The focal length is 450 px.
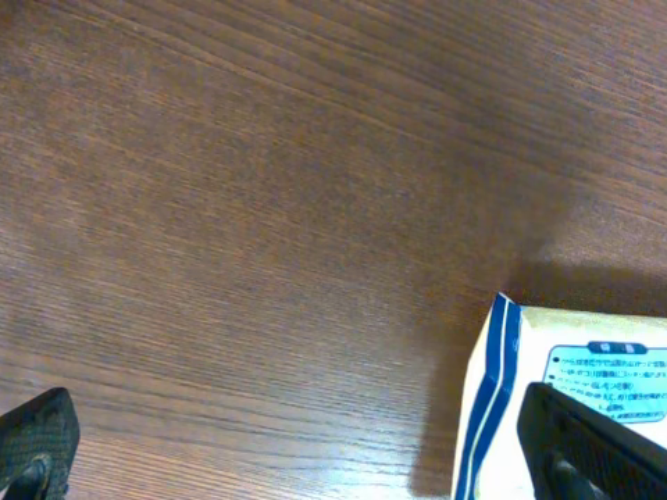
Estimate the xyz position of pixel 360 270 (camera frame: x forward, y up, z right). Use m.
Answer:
(0.209, -0.009, 0.012)

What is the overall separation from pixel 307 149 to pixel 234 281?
2.63 inches

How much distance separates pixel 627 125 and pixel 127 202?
9.10 inches

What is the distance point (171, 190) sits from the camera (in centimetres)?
18.9

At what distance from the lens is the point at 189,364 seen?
0.20 m

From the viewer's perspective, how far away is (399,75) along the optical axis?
198 mm

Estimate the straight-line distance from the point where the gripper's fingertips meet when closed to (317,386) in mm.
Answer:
123

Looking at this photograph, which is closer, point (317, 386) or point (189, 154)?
point (189, 154)

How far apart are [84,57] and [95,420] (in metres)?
0.16

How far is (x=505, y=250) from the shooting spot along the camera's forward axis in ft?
0.72

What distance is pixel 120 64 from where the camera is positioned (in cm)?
17.8

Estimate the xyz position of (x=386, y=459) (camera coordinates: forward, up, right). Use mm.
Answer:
(226, -104, 26)

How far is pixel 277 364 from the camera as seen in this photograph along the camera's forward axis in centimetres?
20.9

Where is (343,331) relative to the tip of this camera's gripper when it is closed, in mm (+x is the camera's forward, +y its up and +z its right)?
(117, -4, 12)

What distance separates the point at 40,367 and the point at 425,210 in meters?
0.19

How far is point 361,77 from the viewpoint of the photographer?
19.6 centimetres

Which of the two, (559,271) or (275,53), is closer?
(275,53)

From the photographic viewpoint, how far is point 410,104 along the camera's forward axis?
0.660 feet

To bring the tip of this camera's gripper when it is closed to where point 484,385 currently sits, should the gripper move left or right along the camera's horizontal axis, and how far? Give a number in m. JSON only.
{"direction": "right", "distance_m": 0.075}

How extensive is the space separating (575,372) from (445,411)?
0.06 m

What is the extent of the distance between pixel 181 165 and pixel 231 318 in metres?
0.07

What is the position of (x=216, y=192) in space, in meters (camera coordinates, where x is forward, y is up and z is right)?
(0.192, 0.025, -0.051)

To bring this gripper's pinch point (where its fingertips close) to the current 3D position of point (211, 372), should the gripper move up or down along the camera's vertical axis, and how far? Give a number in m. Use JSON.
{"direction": "down", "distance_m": 0.023}

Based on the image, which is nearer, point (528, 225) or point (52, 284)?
point (52, 284)

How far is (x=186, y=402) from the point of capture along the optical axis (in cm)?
20.4
